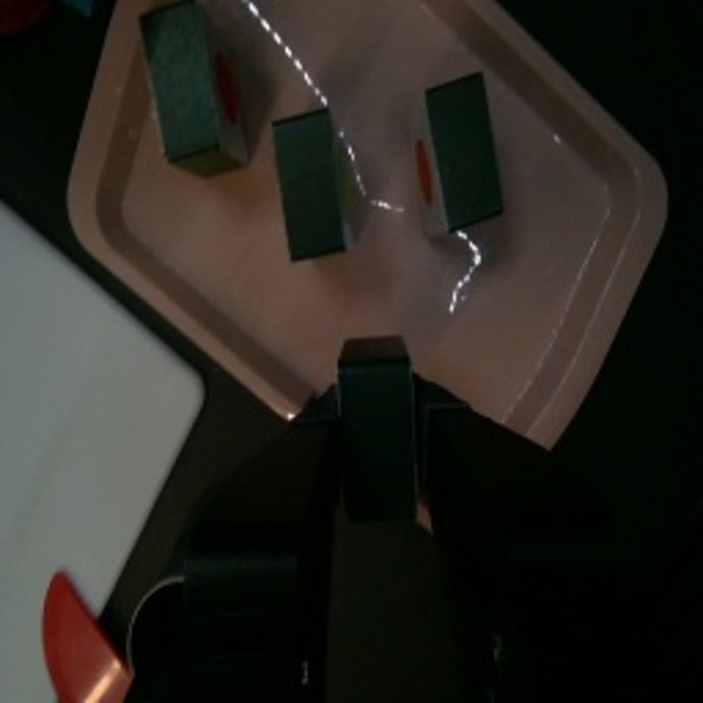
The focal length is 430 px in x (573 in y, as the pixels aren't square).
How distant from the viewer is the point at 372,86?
0.170 m

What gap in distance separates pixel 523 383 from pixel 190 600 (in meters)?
0.152

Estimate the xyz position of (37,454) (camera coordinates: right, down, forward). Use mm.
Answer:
(-145, 35, 194)

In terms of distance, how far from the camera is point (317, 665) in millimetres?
100

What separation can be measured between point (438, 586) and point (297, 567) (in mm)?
146

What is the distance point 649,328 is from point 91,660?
278 mm

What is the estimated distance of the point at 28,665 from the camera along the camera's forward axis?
0.208 meters

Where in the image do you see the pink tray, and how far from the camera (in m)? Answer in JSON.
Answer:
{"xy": [591, 193], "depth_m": 0.174}

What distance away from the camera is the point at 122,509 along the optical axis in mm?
196

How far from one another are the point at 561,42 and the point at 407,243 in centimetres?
8.5

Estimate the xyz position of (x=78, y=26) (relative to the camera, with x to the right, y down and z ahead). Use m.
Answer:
(-0.112, -0.099, 0.172)

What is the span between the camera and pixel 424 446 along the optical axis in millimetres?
123

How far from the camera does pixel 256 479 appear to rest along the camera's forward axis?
0.087 metres

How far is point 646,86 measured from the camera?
6.70 inches

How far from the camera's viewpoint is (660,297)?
179mm
